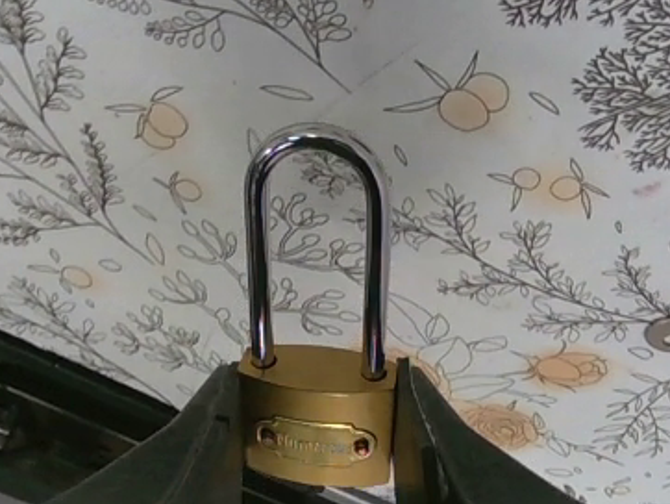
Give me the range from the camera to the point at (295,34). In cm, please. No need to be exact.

14 centimetres

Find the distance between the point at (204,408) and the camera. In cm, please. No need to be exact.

11 centimetres

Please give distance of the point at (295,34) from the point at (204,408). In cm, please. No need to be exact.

7 centimetres

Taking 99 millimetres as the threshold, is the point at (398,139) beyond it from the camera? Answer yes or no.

yes

